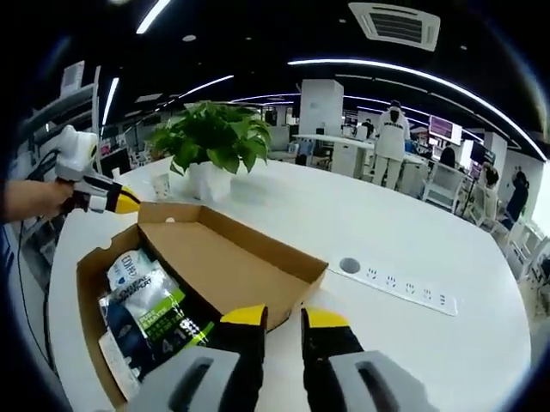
Estimate the distance between the camera and the spot at (167, 349). Say it as you would aloud.
twelve centimetres
Between the spot at (372, 81) and the spot at (259, 160), which is nearer the lens?
the spot at (259, 160)
Estimate the camera's range to the spot at (369, 310). Say it as you would aloud.
twenty-three centimetres
